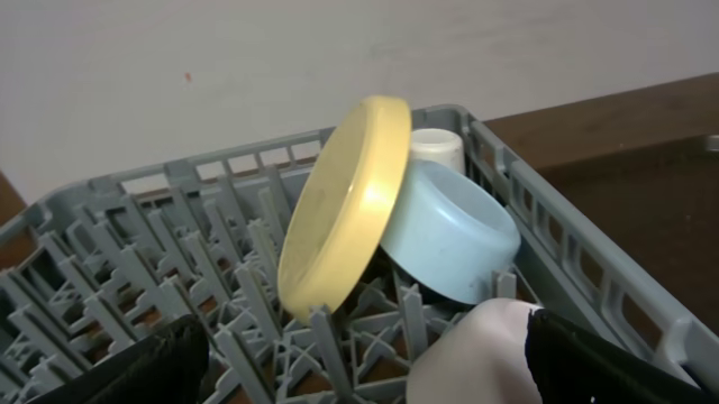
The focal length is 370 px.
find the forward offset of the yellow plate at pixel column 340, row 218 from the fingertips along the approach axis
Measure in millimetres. 110
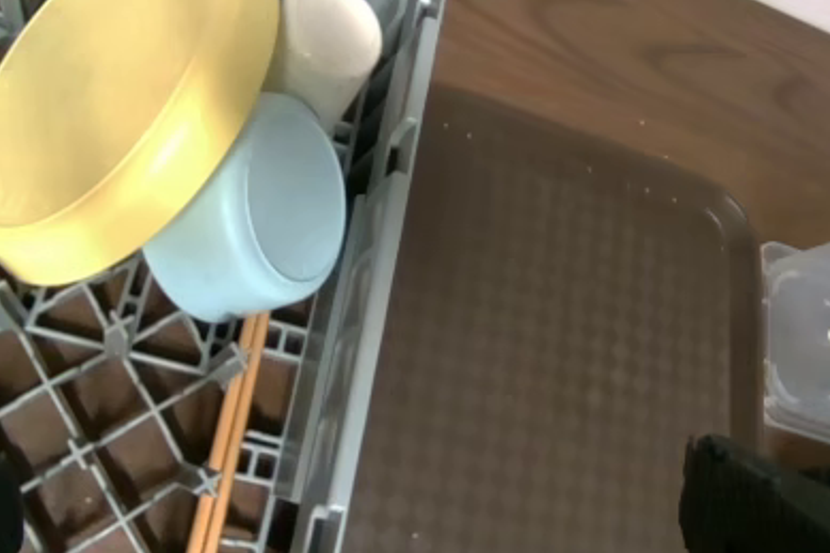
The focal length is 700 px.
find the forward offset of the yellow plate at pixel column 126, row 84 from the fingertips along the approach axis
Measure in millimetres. 200
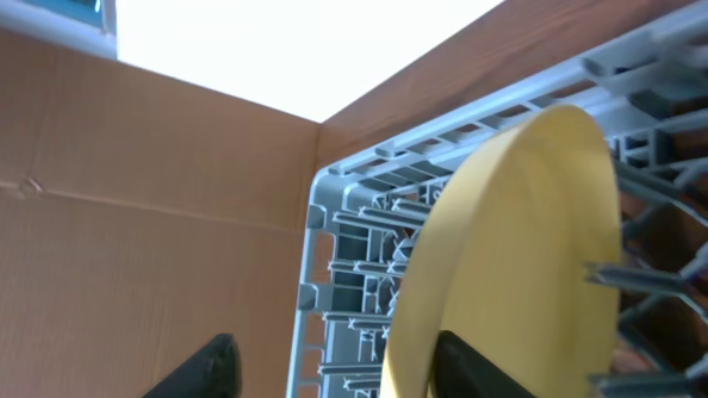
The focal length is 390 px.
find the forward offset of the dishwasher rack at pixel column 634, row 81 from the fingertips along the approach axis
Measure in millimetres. 142
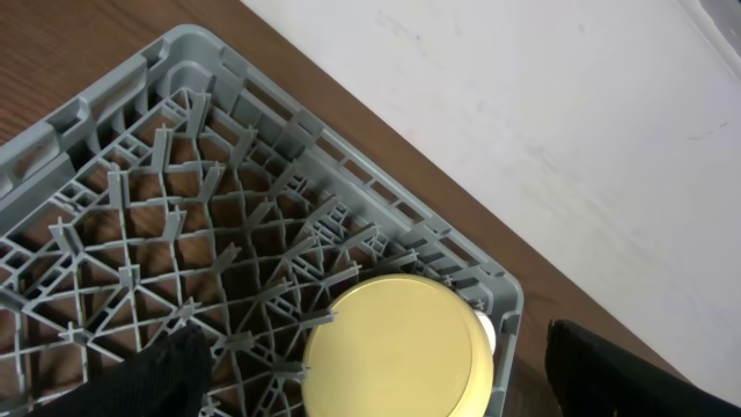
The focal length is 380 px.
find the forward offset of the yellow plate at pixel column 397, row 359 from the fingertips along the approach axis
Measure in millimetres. 172
